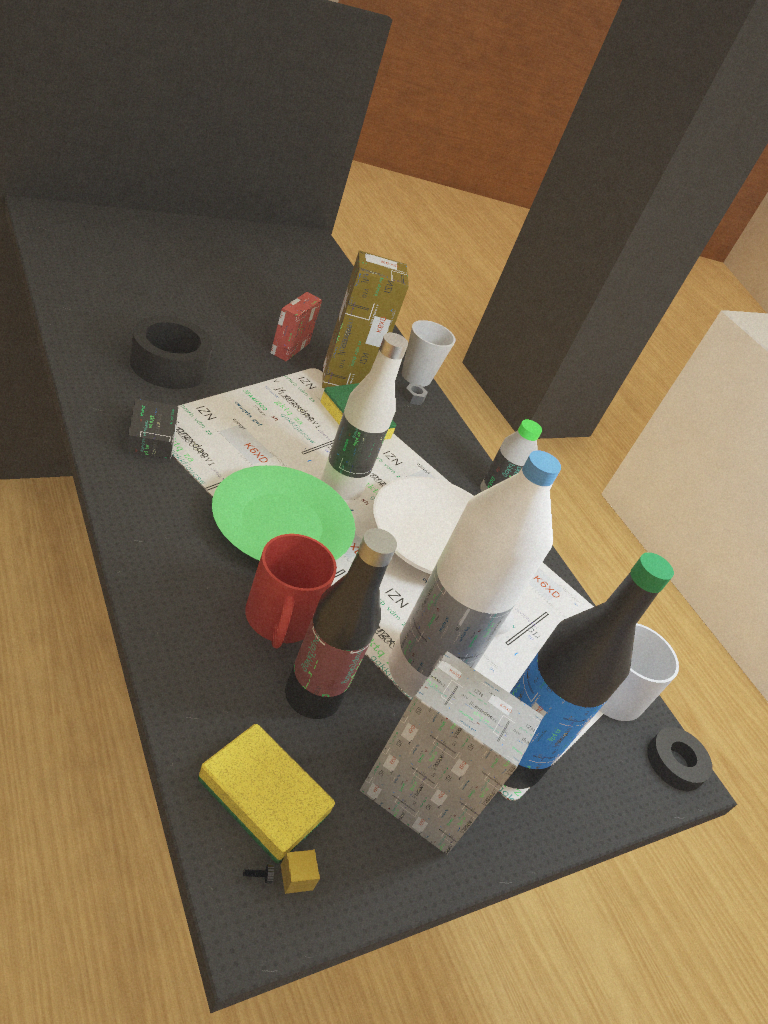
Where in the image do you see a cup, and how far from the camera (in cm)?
(425, 352), 130.1 cm

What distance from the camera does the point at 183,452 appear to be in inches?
41.51

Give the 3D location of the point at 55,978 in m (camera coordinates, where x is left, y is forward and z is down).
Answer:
(0.464, 1.164, 0.659)

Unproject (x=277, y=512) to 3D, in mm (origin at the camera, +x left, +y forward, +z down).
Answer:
(132, 1022, 1)

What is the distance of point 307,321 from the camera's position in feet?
4.191

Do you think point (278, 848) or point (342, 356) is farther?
point (342, 356)

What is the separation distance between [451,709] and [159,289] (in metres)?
0.920

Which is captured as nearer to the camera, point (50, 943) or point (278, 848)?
point (278, 848)

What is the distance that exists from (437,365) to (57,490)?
3.181 feet

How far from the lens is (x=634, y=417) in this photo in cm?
290.7

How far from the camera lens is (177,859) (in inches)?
27.31

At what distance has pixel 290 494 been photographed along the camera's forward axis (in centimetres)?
105.2

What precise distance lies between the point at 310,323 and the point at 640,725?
2.503 feet

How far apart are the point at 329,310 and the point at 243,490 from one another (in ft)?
1.760

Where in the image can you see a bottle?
(365, 422)

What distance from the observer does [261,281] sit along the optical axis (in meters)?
1.441

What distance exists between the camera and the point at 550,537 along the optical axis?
2.486 feet

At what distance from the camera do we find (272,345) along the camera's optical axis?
4.186 ft
